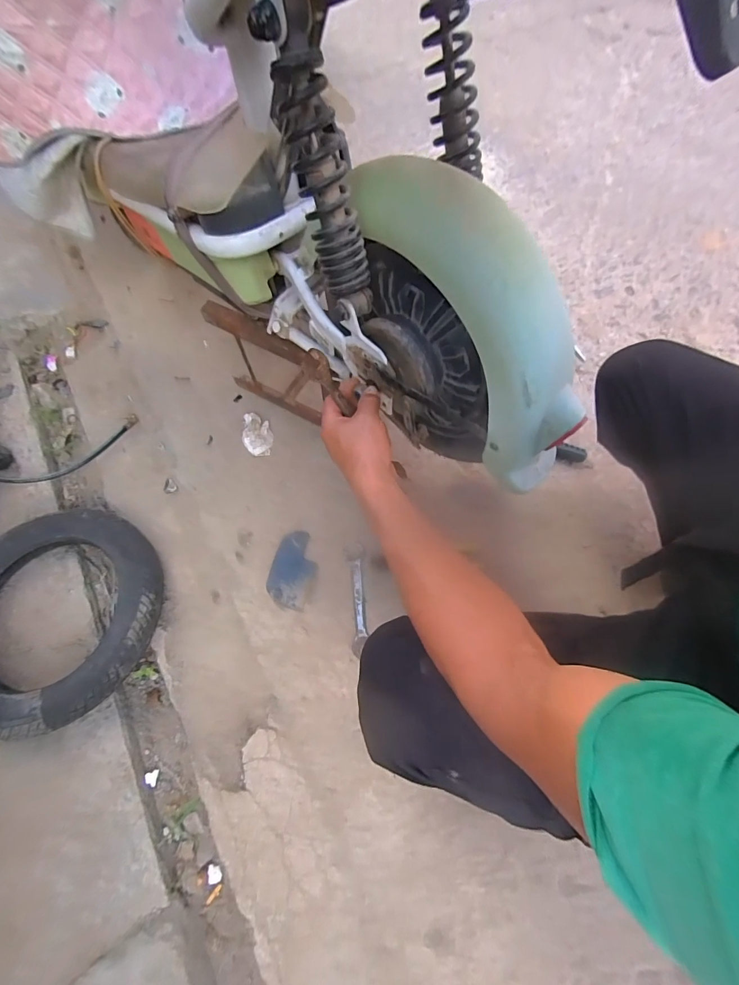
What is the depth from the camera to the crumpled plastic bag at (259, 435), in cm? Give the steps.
Edge pixels: (255, 413), (255, 457)
Real size across the line of sight: about 9.3 cm
Size in the image = 457 - 413 = 44 px
Focal length: about 390 px
Distance = focal length * real size / size in the image = 390 * 9.3 / 44 = 82.4 cm
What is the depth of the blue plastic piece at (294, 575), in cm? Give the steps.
Edge pixels: (305, 531), (280, 607)
Real size across the line of sight: about 14.7 cm
Size in the image = sqrt((305 - 280)^2 + (607 - 531)^2) = 80 px
Distance = focal length * real size / size in the image = 390 * 14.7 / 80 = 71.7 cm
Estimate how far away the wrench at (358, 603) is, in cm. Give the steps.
Edge pixels: (353, 549), (359, 658)
Real size across the line of sight: about 19.1 cm
Size in the image = sqrt((359 - 353)^2 + (658 - 549)^2) = 109 px
Distance = focal length * real size / size in the image = 390 * 19.1 / 109 = 68.3 cm
